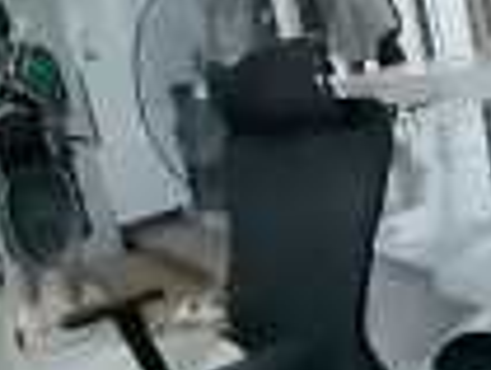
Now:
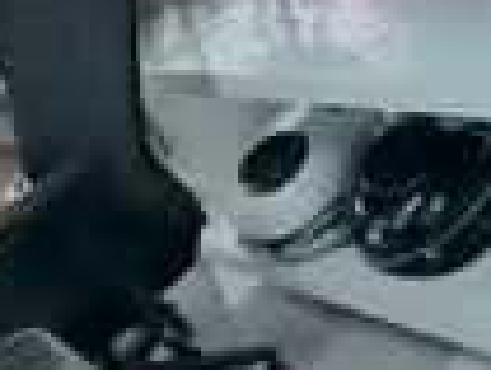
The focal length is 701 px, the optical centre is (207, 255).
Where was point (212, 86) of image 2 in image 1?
[429, 278]
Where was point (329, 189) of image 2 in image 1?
out of view
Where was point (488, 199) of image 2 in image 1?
out of view
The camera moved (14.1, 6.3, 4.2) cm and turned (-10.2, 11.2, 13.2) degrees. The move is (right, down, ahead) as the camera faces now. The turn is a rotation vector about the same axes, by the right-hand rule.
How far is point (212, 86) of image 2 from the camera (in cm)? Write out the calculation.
In image 1: (429, 278)
Lens distortion: too large to triangulate
Depth by eye ≈ 135.5 cm
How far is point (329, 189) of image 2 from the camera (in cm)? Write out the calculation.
In image 1: out of view, so can't triangulate
Depth by eye ≈ 147.8 cm
